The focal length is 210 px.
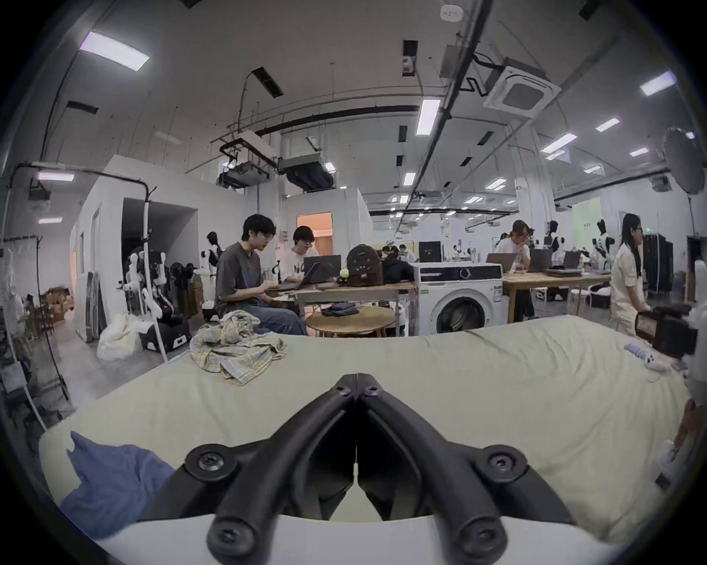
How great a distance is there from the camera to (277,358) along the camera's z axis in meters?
0.676

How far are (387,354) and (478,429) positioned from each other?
424 millimetres

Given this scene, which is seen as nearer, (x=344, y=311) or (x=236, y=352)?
(x=236, y=352)

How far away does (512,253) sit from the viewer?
136.4 cm

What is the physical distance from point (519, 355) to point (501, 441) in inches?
15.25

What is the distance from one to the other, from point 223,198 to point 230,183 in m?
0.707

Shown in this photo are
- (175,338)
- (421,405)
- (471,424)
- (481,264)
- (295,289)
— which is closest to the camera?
(471,424)

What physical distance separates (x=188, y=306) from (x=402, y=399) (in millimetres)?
4787

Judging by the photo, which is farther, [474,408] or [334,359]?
[334,359]

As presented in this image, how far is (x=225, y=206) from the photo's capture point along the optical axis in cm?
439.1

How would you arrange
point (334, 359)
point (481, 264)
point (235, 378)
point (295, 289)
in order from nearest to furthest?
point (235, 378) → point (334, 359) → point (481, 264) → point (295, 289)

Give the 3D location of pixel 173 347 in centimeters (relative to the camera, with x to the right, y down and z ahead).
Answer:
(-197.9, 70.7, 167.1)

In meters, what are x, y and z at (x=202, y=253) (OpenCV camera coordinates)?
(-3.307, -0.644, 3.782)

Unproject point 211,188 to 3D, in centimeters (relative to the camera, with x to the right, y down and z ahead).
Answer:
(-341.3, -226.4, 393.2)

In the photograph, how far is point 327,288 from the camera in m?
1.343

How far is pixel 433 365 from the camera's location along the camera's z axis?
0.578m

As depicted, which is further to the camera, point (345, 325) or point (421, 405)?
point (345, 325)

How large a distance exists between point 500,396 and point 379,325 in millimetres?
1097

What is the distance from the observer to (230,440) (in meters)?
0.293

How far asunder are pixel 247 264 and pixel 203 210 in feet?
12.799

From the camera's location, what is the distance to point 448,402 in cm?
40.1

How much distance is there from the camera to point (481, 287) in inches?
43.15

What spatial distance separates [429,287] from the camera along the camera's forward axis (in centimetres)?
115.0
